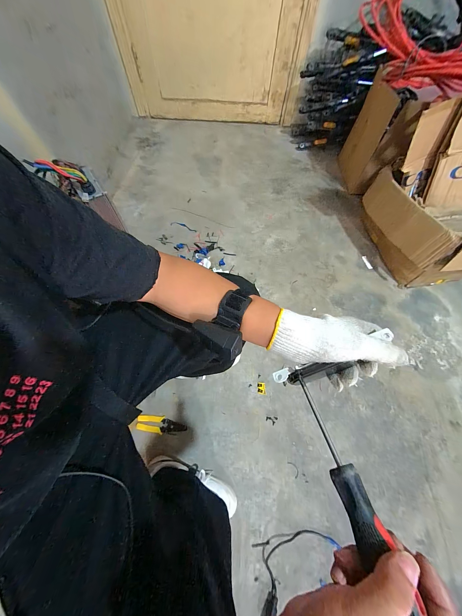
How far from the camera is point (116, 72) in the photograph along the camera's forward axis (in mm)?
1156

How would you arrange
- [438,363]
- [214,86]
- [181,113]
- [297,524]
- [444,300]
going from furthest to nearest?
1. [181,113]
2. [214,86]
3. [444,300]
4. [438,363]
5. [297,524]

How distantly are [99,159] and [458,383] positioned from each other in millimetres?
1850

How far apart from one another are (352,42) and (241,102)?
0.56 m

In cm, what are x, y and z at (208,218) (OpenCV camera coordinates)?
(-11.3, -44.0, 107.1)

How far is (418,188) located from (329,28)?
0.82 meters

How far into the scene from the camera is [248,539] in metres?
0.62

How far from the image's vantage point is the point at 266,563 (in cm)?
59.6

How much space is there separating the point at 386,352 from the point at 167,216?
1.08 meters

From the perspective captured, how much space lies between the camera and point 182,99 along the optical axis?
1275 millimetres

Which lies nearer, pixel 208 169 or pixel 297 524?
pixel 297 524

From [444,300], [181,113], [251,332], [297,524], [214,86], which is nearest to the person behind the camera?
[251,332]

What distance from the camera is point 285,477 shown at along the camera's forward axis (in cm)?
67.4

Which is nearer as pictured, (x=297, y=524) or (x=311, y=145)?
(x=297, y=524)

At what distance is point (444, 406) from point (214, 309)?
96.4cm

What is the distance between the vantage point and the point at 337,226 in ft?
3.58

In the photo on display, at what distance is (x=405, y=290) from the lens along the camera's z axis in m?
0.94

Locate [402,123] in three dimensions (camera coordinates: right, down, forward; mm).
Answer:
(696, -747, 882)

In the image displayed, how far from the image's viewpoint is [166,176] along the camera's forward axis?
1.18m

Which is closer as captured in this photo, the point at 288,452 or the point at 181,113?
the point at 288,452

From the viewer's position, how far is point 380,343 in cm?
25.3

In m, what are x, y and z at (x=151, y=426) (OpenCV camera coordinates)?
(-0.262, 0.390, 0.717)

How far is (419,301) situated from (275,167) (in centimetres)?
98.7
